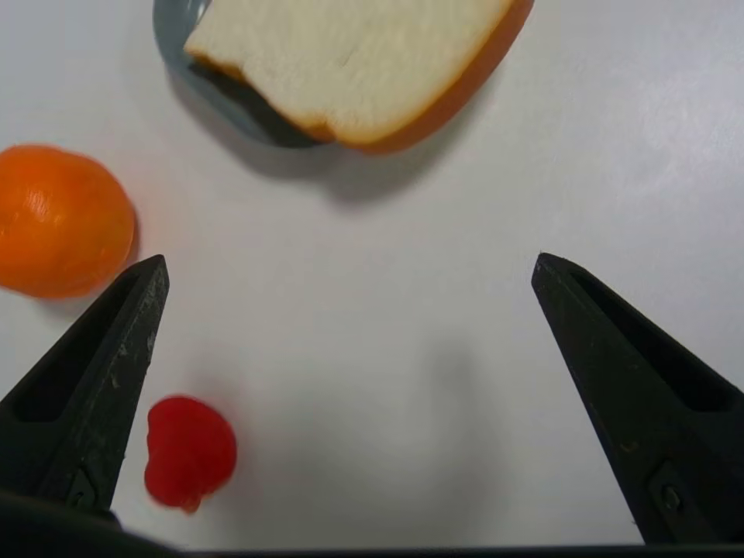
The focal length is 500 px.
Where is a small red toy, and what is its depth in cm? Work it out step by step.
Location: (189, 453)
Endpoints: (188, 512), (194, 398)
Size in pixels = √((194 − 188)² + (512 − 398)²) = 114 px
Actual size ≈ 5.1 cm
Distance from the camera = focal length × actual size ÷ size in pixels = 500 × 5.1 ÷ 114 = 22.4 cm
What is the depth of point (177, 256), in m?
0.26
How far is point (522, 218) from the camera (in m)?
0.21
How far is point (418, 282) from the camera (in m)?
0.22
